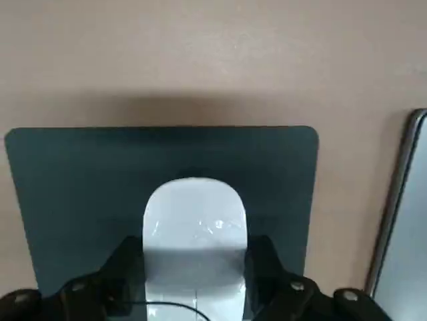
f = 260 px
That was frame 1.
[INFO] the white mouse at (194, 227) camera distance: 127 mm
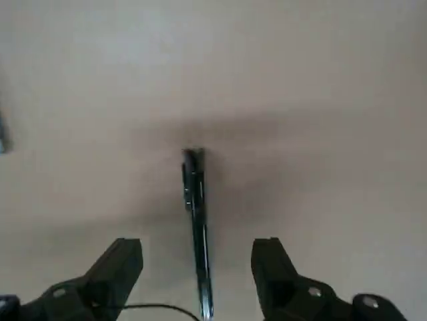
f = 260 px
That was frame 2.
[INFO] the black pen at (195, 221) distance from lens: 275 mm
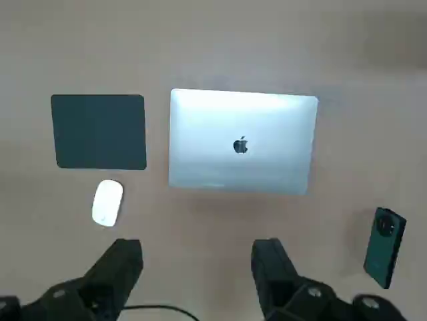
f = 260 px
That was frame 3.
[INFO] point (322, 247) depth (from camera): 598 mm
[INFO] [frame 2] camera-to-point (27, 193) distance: 268 mm
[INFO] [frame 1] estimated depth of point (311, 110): 172 mm
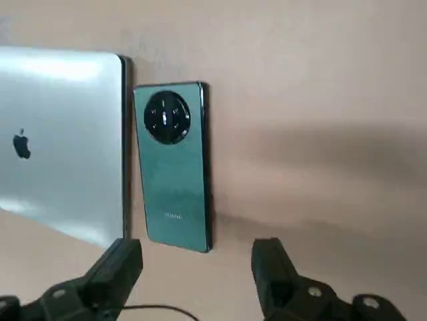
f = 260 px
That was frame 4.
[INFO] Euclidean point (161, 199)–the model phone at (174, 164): 40 mm
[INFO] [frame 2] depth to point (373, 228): 326 mm
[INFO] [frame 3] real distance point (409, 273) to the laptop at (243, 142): 501 mm
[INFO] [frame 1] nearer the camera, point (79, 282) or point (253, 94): point (79, 282)
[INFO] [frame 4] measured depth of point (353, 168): 195 mm
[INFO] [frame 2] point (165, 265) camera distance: 313 mm
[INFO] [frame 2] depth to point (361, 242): 331 mm
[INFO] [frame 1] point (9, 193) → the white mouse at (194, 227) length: 143 mm
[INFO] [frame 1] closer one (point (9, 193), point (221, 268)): point (221, 268)
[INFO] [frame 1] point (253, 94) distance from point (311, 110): 40 mm
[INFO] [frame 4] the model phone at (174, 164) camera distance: 241 mm
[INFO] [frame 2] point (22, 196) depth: 269 mm
